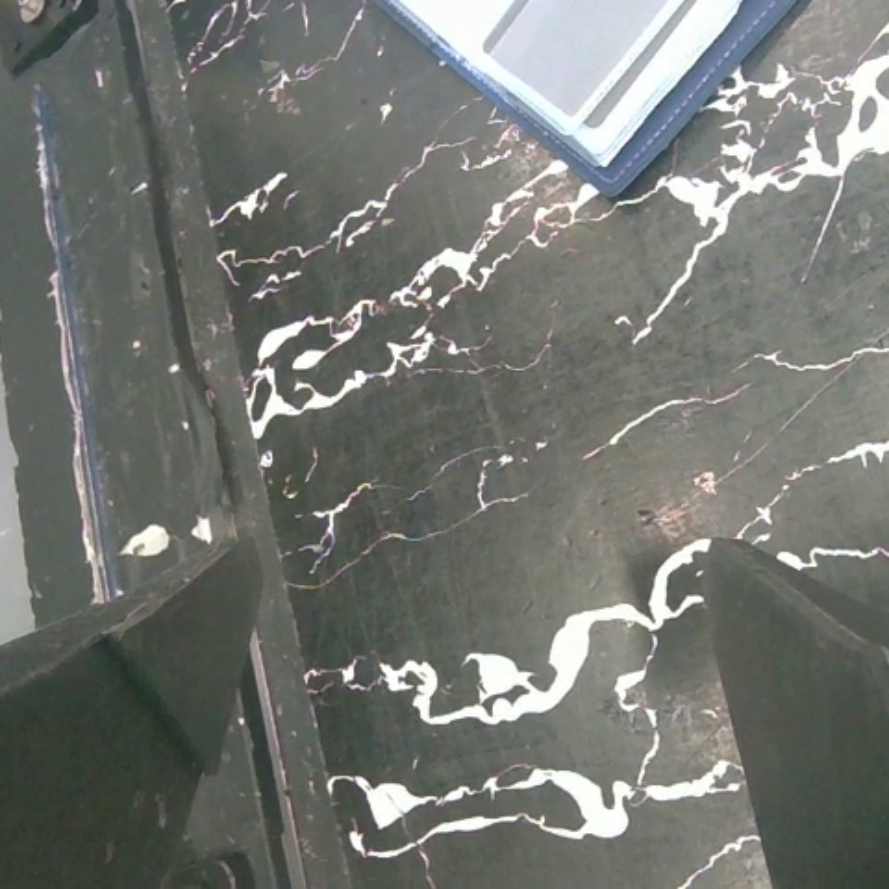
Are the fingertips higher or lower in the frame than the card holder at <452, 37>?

The fingertips are lower in the frame.

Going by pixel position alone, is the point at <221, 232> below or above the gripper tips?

In the image, the point at <221, 232> is above the gripper tips.

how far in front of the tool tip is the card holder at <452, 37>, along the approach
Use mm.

I'd say 212 mm.

